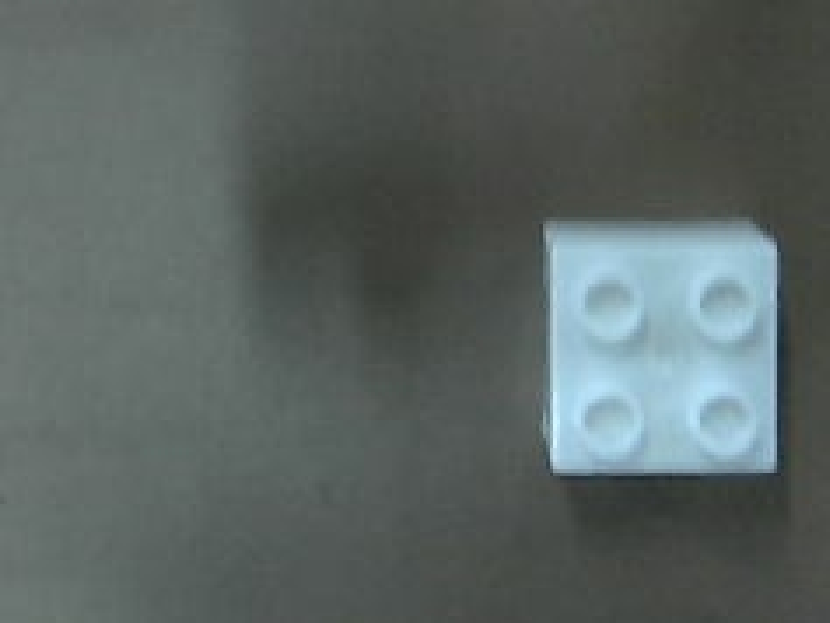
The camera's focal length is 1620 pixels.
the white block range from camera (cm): 22.0
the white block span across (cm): 3.0
